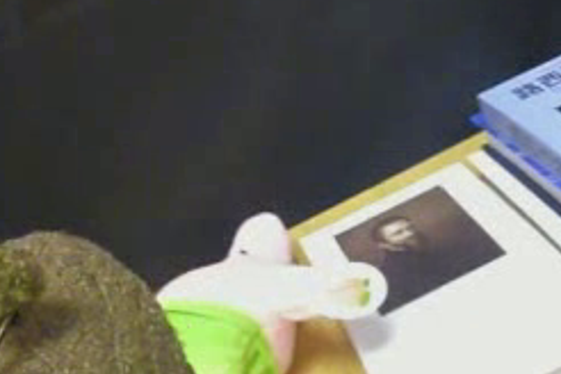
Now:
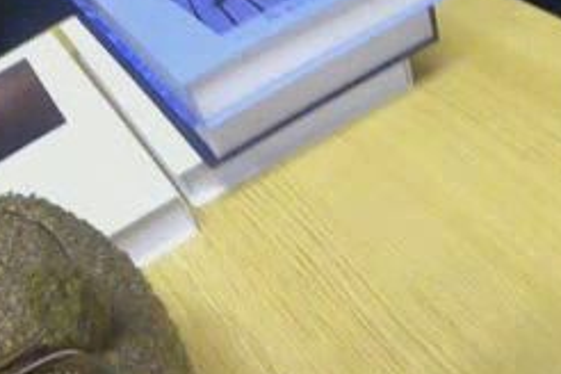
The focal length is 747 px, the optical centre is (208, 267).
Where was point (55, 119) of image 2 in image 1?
[493, 250]
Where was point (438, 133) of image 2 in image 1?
out of view
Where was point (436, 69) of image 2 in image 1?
out of view
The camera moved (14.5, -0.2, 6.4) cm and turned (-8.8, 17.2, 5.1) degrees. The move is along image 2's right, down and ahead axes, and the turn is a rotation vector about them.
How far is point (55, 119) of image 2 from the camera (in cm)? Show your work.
Same point in image 1: (493, 250)
Lens distortion: too large to triangulate
Estimated depth ≈ 48.0 cm
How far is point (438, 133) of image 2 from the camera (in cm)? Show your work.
Same point in image 1: out of view, so can't triangulate
Estimated depth ≈ 41.2 cm
